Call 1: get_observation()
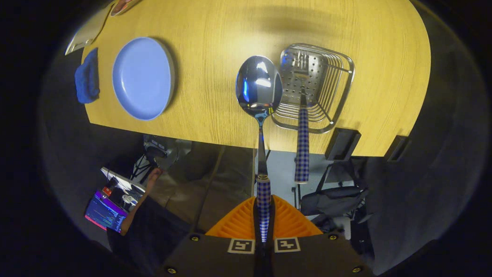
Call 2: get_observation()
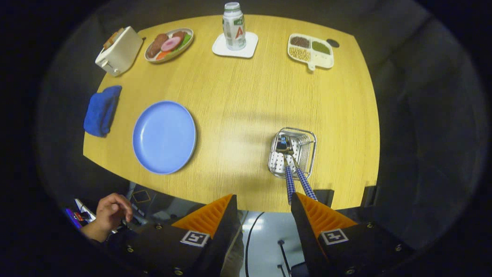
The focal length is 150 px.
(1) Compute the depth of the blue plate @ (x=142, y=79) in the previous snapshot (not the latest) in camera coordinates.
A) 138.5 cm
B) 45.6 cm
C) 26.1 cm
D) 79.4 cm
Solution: C
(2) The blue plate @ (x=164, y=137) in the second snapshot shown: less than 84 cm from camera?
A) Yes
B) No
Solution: A
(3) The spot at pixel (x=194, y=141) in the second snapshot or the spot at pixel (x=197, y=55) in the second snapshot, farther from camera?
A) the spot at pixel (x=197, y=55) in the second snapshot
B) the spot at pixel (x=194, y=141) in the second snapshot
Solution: A
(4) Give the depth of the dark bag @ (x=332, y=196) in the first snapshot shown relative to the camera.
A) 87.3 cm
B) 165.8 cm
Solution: A
